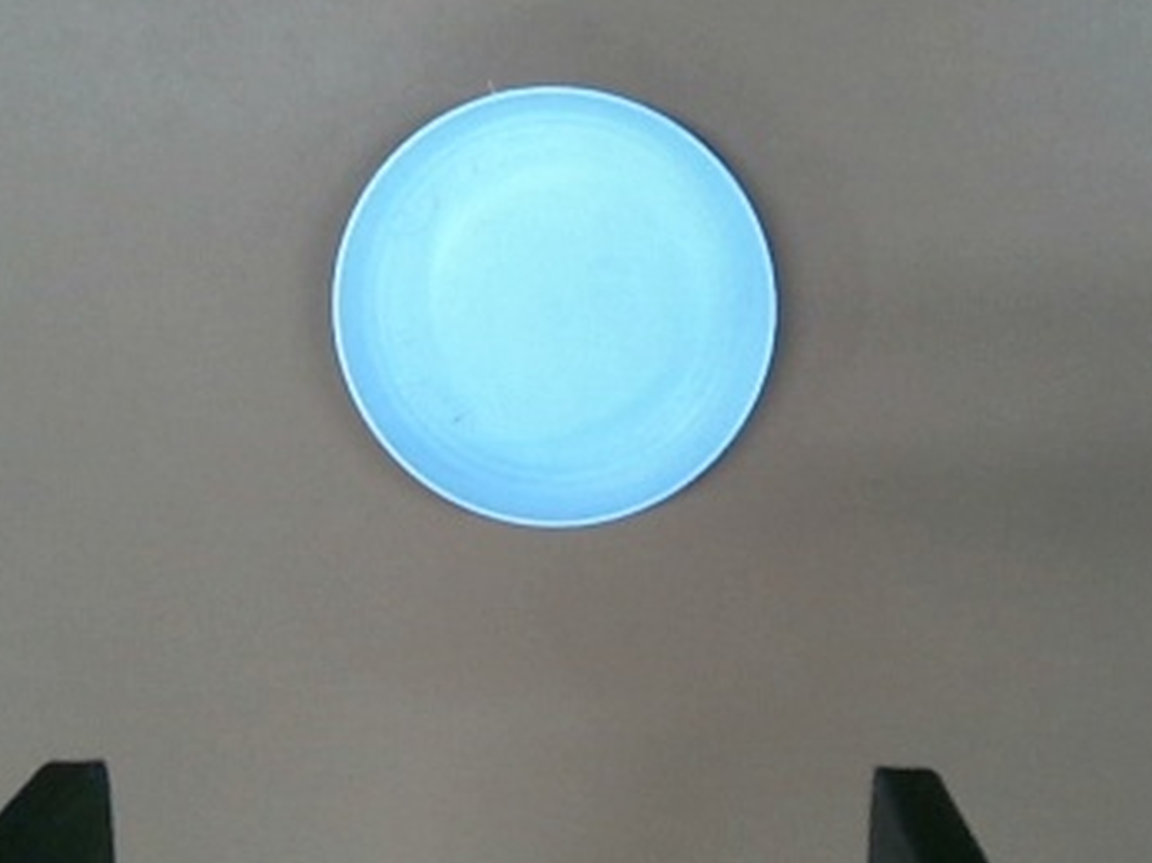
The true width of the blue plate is 0.197 meters.
